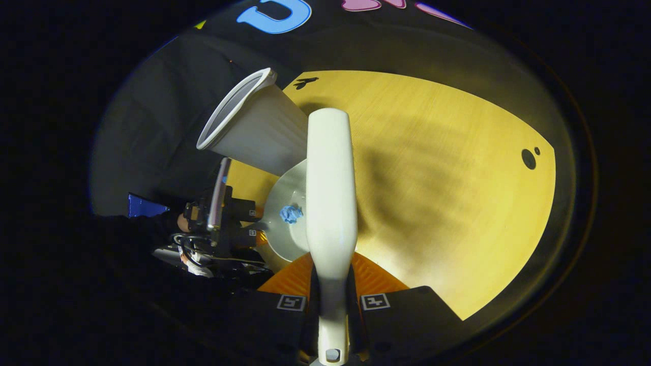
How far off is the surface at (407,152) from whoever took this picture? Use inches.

11.5 inches.

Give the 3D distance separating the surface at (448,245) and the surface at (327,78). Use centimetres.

72.4 centimetres.

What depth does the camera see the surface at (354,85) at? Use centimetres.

44.4 centimetres.

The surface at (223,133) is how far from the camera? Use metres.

0.200 metres.

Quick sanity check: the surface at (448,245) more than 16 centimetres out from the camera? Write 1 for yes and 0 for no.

1

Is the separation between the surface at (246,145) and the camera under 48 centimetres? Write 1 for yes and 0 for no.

1

